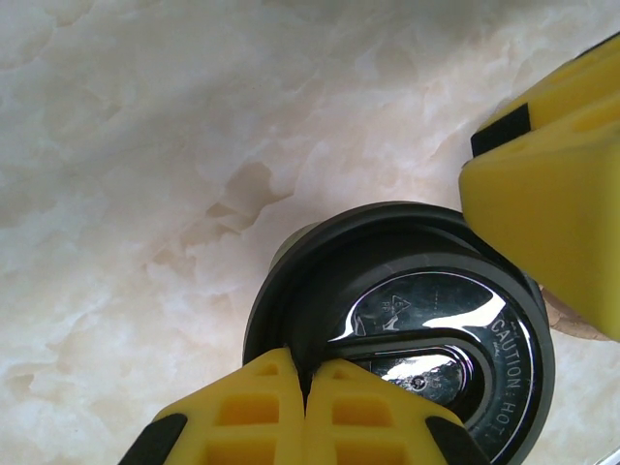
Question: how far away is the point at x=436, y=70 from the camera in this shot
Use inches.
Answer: ~8.1 inches.

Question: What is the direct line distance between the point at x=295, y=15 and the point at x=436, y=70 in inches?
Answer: ~3.2 inches.

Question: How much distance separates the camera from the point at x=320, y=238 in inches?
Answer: ~3.7 inches.

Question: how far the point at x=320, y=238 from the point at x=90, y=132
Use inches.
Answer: ~5.9 inches.

